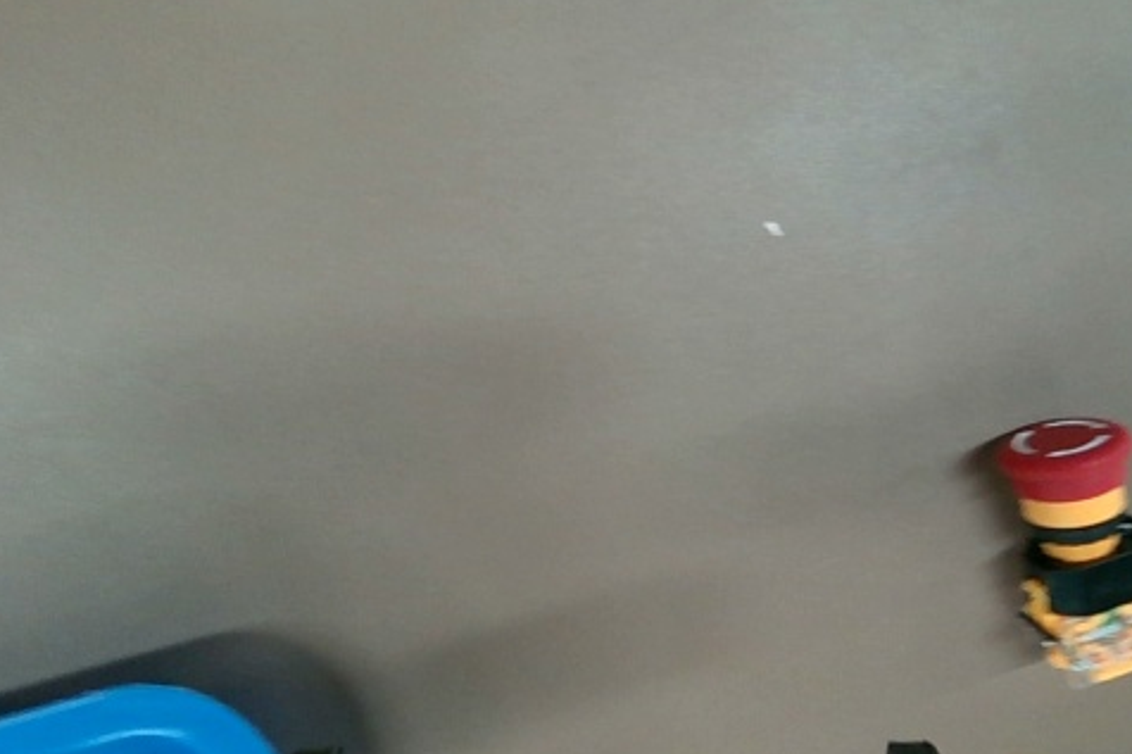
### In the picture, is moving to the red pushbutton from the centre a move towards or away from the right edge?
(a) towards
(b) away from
(a)

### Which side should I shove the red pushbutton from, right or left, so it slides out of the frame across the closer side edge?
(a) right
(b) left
(b)

